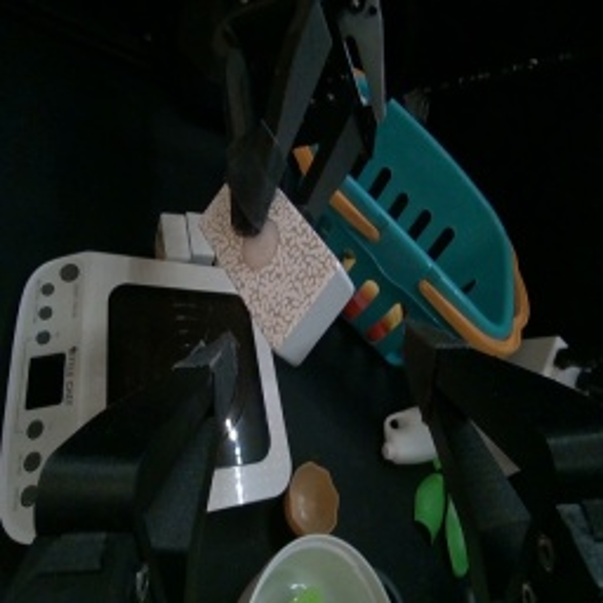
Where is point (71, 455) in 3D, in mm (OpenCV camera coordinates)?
(-46, 23, 73)

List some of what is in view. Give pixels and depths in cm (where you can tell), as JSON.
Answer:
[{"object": "rice block", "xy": [279, 264], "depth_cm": 15.8}, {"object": "scale", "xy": [147, 335]}]

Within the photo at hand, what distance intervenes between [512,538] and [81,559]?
0.342 feet

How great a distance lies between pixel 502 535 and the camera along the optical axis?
0.10 m

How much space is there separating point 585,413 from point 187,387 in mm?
94

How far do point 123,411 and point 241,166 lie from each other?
0.291 ft

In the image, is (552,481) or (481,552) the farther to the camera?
(481,552)

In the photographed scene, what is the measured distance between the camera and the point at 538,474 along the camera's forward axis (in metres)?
0.07

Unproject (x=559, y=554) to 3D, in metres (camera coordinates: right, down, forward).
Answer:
(0.050, 0.037, 0.071)

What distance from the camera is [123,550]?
0.07m

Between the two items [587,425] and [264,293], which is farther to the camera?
[264,293]

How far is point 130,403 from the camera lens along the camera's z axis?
92 mm

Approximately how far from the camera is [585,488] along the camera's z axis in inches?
2.79

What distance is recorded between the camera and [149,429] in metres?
0.08

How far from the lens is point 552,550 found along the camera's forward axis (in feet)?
0.24

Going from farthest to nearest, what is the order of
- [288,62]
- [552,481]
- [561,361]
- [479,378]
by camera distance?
1. [561,361]
2. [288,62]
3. [479,378]
4. [552,481]

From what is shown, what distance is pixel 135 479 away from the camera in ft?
0.23

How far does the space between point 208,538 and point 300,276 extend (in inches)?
6.31
